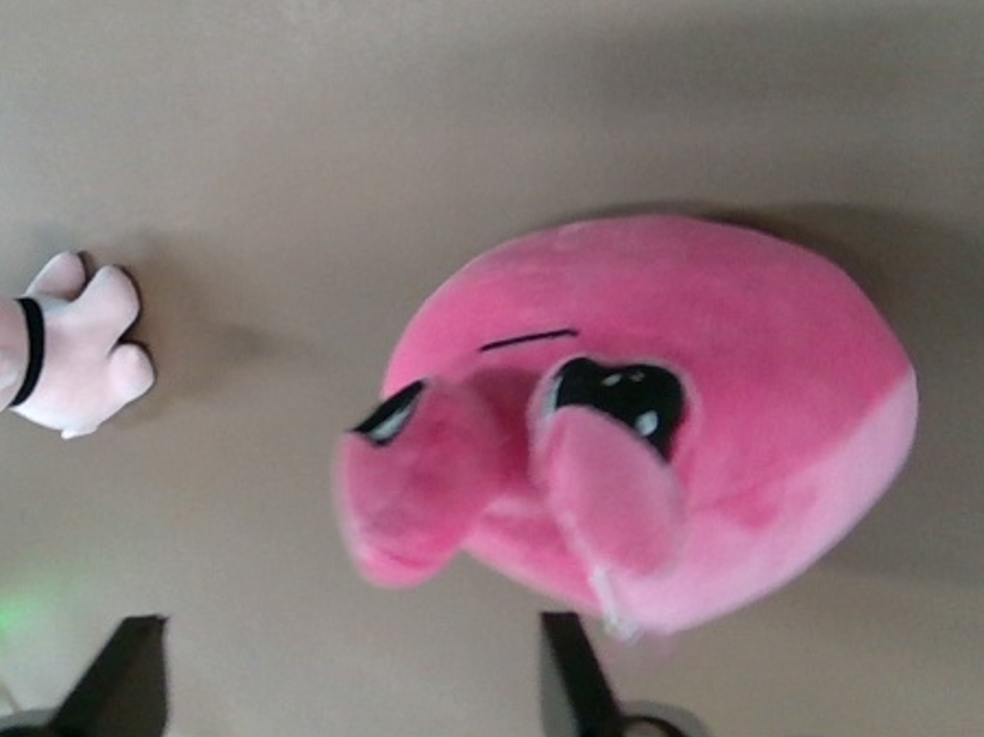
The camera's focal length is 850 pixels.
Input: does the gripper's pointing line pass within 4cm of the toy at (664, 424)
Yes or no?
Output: no
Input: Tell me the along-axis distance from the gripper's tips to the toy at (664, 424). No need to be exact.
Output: Roughly 6cm ahead of the tips.
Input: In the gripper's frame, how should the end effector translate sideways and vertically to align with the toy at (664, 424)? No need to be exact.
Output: You'd move 8cm right and 3cm up.
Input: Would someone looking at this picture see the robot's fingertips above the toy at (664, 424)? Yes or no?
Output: No.
